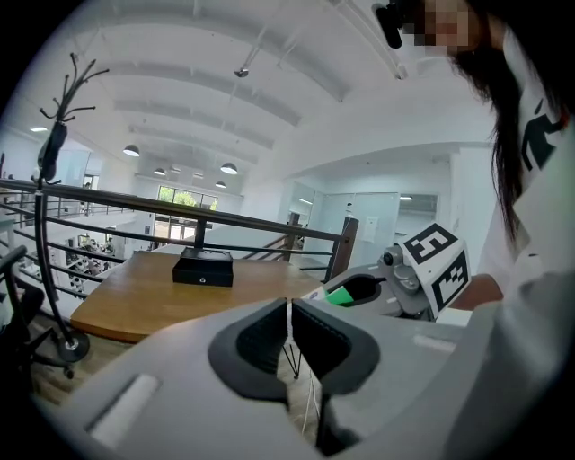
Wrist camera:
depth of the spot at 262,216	4.45m
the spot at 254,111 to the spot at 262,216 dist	3.06m
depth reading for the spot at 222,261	0.59m
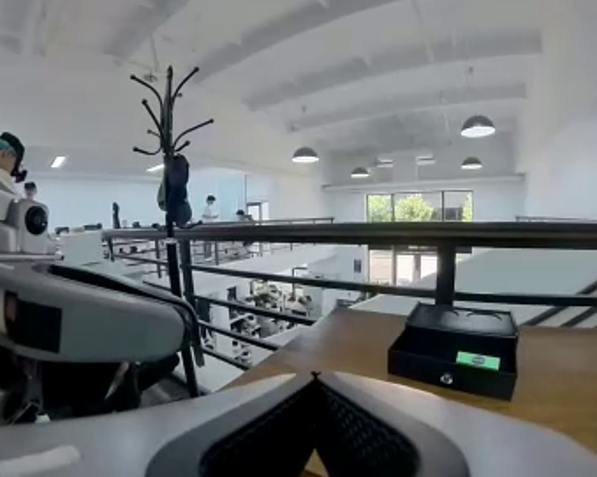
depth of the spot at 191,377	1.13m
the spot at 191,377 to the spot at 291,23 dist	3.96m
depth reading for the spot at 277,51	3.56m
